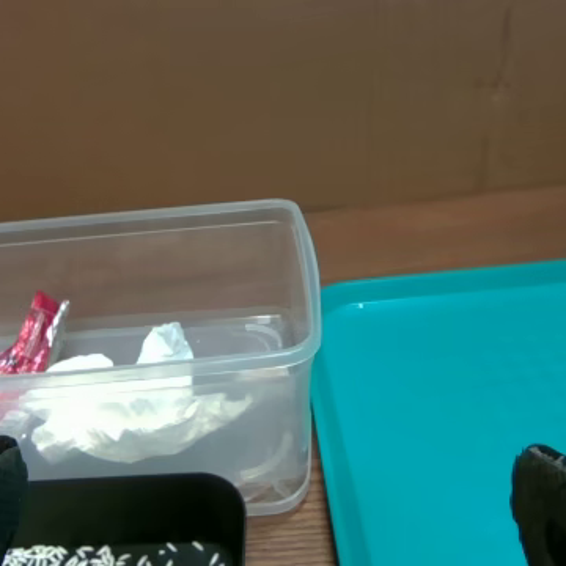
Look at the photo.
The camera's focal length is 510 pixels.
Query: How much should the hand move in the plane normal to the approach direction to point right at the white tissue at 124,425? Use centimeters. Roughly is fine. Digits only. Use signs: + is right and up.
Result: -7, -10
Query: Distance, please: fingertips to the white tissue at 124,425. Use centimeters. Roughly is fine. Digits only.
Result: 17
